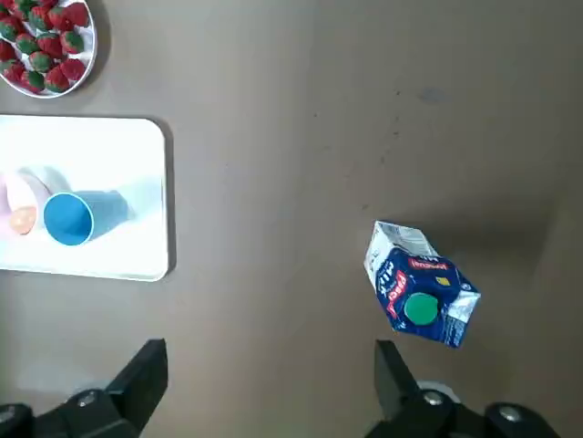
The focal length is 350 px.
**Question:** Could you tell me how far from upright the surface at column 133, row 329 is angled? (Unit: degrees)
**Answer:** 90 degrees

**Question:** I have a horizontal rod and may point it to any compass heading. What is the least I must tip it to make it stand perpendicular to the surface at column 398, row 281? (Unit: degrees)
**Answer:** 14 degrees

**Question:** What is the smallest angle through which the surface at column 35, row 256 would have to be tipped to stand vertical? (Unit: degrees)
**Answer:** 88 degrees

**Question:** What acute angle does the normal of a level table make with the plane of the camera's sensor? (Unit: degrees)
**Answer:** 78 degrees

